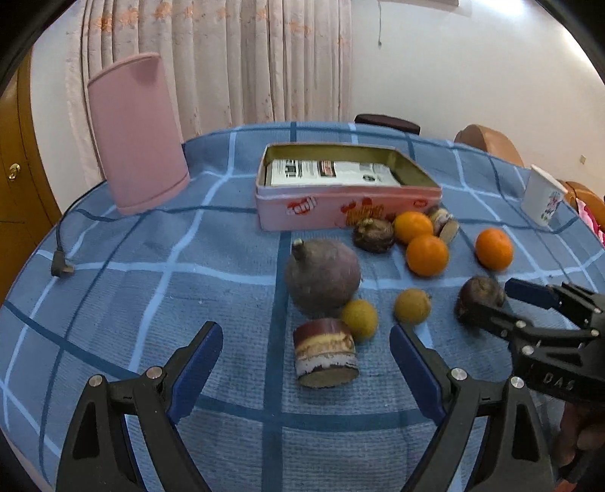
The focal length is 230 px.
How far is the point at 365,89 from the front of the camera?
1.94 meters

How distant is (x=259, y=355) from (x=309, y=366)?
0.04 meters

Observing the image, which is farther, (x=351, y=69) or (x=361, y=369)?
(x=351, y=69)

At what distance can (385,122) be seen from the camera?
168.7 centimetres

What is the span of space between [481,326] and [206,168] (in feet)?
1.40

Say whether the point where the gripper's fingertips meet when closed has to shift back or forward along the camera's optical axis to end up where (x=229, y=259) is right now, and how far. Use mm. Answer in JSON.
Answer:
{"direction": "forward", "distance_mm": 66}

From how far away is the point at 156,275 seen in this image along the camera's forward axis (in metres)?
0.18

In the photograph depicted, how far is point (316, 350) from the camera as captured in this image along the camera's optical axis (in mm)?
109

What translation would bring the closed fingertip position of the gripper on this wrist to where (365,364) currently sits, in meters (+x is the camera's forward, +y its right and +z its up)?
(0.001, 0.038, -0.030)

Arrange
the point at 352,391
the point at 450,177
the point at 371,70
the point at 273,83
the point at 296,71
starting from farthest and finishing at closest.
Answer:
the point at 371,70
the point at 296,71
the point at 273,83
the point at 450,177
the point at 352,391

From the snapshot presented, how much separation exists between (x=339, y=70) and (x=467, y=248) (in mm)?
2340

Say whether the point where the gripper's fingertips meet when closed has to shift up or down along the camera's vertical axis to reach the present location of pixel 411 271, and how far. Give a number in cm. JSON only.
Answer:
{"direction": "up", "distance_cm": 2.6}

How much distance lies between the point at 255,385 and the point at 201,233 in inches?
6.52

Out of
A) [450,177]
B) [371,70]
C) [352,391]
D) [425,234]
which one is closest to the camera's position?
[352,391]

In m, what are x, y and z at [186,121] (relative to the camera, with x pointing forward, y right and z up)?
(0.840, -0.553, 0.647)

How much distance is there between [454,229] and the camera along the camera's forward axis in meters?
0.21

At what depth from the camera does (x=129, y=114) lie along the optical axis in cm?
18.5

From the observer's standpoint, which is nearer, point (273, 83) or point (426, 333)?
point (426, 333)

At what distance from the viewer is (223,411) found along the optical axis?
4.21 inches

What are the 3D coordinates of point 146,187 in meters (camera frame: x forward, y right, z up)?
(0.259, -0.222, 0.103)

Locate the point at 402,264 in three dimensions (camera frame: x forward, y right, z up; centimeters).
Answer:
(19.5, 8.7, -0.3)

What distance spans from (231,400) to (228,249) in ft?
0.44

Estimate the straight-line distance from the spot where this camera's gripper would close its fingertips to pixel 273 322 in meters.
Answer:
0.03

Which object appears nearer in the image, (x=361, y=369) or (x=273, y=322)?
(x=361, y=369)

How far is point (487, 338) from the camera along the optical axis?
5.29 inches

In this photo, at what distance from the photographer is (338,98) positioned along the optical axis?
6.064ft

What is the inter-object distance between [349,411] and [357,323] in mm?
54
